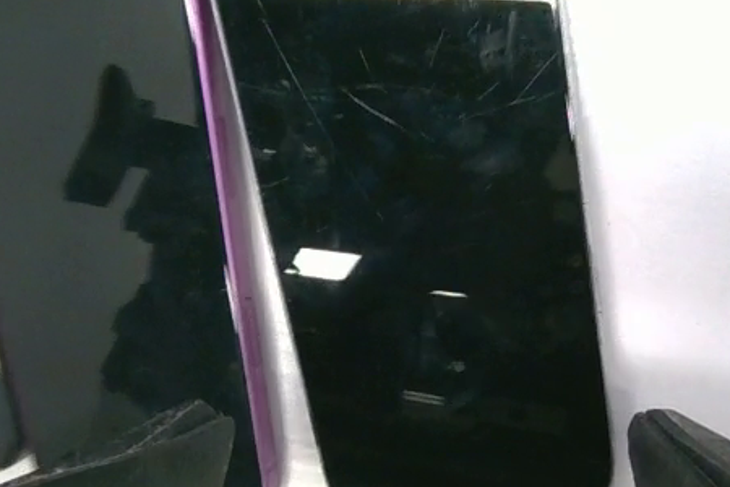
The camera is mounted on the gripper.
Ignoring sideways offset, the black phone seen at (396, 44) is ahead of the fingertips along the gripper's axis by 5.4 cm.
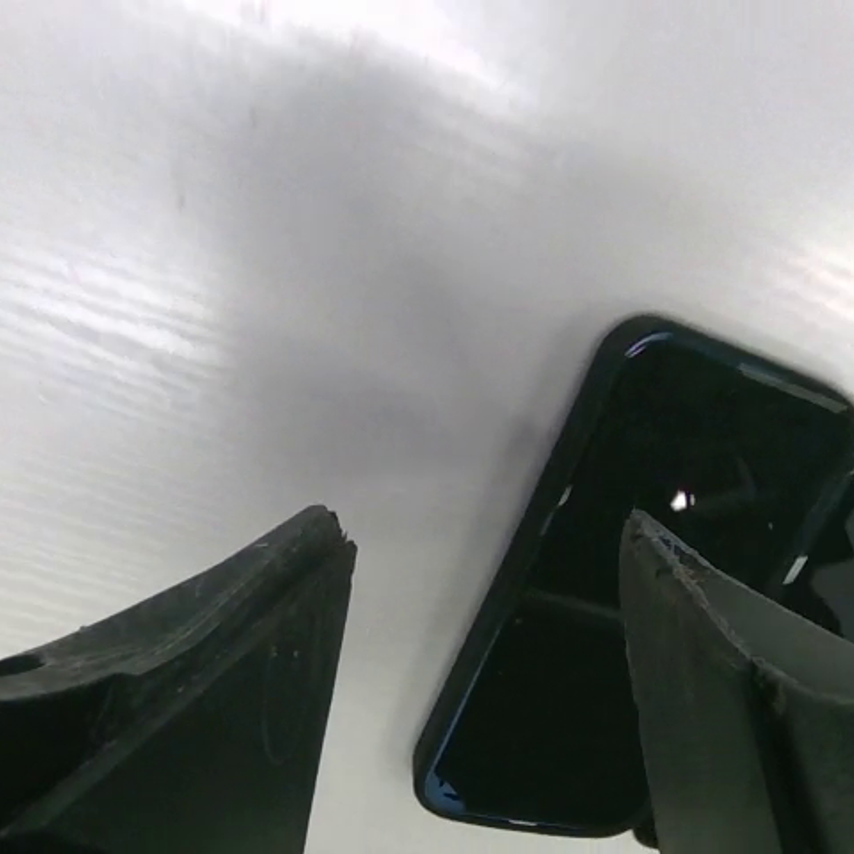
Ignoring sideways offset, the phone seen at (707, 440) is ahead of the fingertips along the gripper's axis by 3.7 cm.
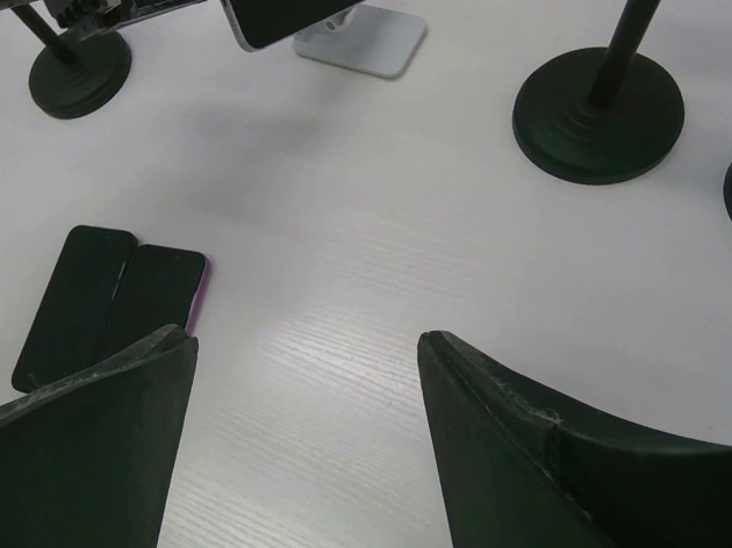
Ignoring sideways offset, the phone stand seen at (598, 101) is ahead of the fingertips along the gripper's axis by 23.6 cm.
